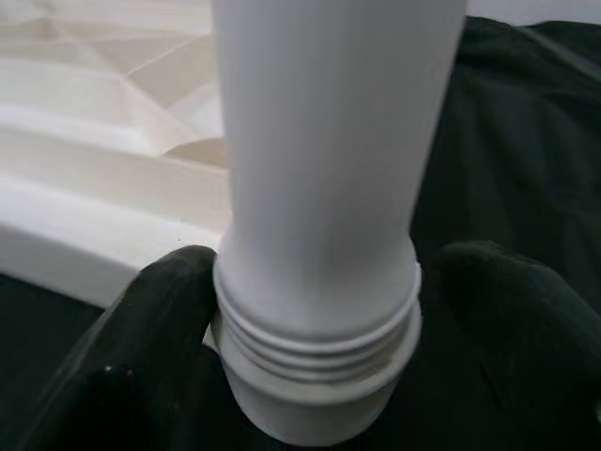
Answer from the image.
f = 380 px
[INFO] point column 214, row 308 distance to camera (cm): 7.7
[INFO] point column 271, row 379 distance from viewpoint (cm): 6.9
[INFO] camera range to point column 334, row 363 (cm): 6.5
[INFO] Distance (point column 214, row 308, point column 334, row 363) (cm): 2.7
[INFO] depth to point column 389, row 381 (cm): 7.4
